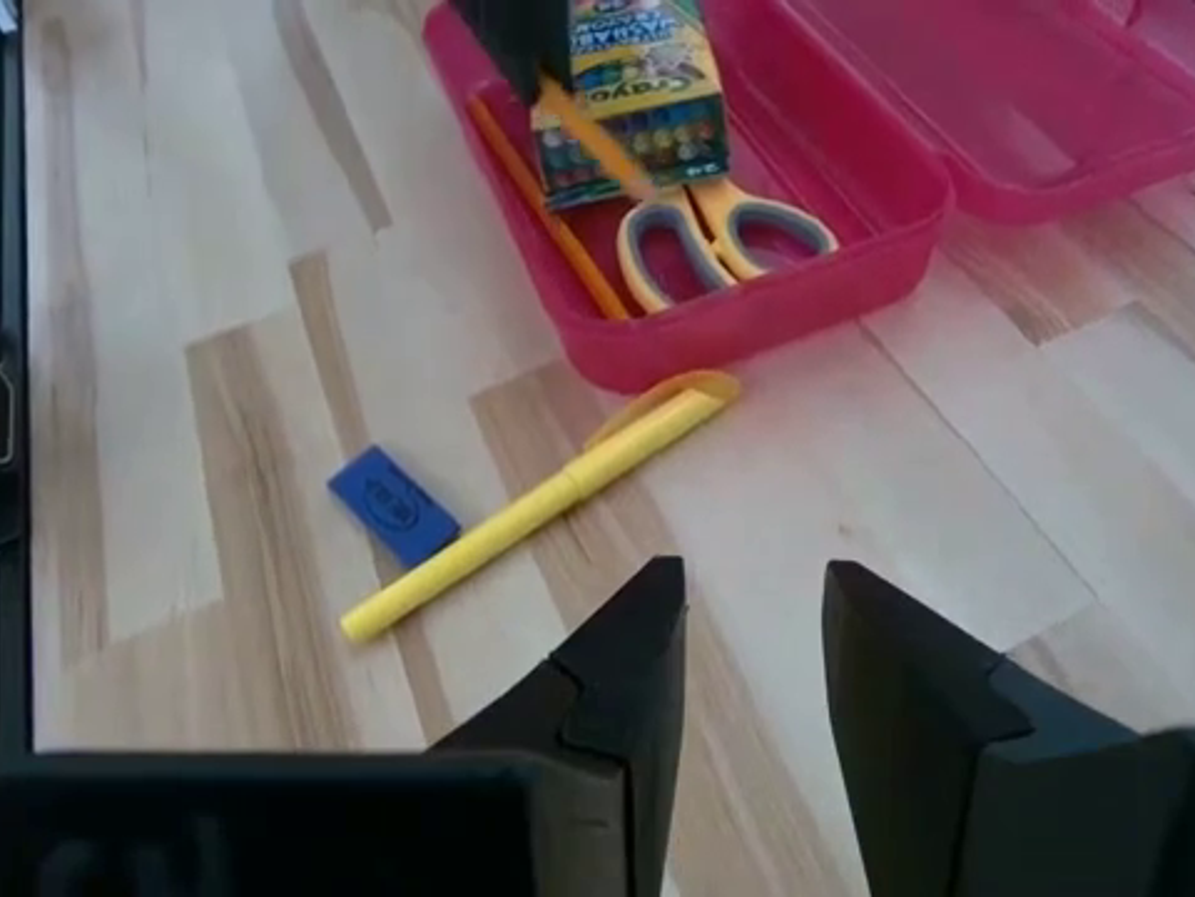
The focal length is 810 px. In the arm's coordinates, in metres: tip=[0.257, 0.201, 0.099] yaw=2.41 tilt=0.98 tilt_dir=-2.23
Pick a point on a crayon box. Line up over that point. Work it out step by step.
Crayon box: pixel (638, 90)
Spot straight below the gripper: (762, 785)
Offset right in the image ≈ -0.029 m
Offset up in the image ≈ 0.232 m
Image right, in the arm's axes = (cos(yaw), sin(yaw)) = (cos(2.41), sin(2.41)) = (-0.744, 0.668)
Image up, in the arm's axes = (-sin(yaw), cos(yaw)) = (-0.668, -0.744)
Move = offset right · image right + offset up · image up = -0.029 · (-0.744, 0.668) + 0.232 · (-0.668, -0.744) = (-0.133, -0.192) m
Target = tip + move = (0.257, 0.201) + (-0.133, -0.192) = (0.124, 0.009) m
Length of the move = √((-0.133)² + (-0.192)²) = 0.234 m
Already lined up (within 0.02 m)? 0.234 ≥ 0.02, so no
